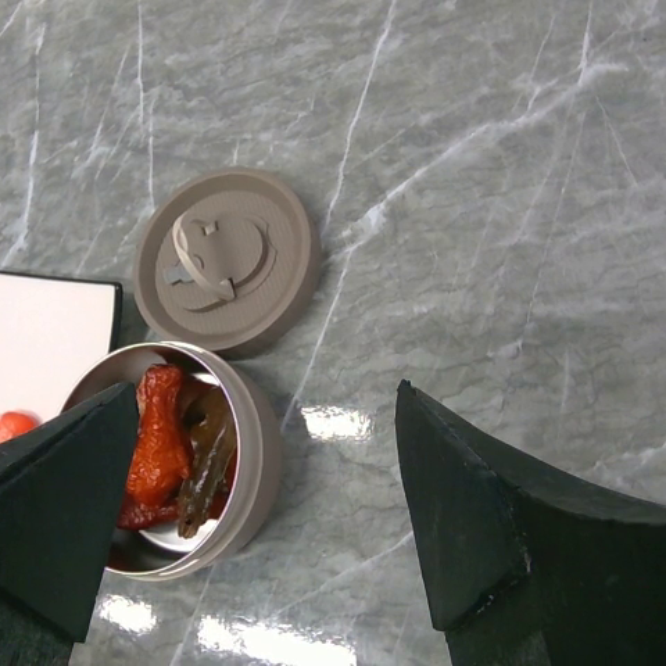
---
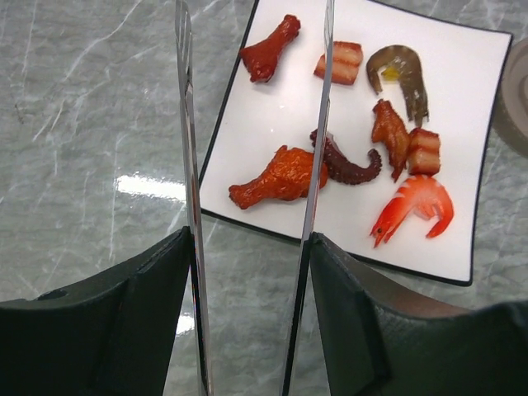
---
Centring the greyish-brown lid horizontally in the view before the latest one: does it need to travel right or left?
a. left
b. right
b
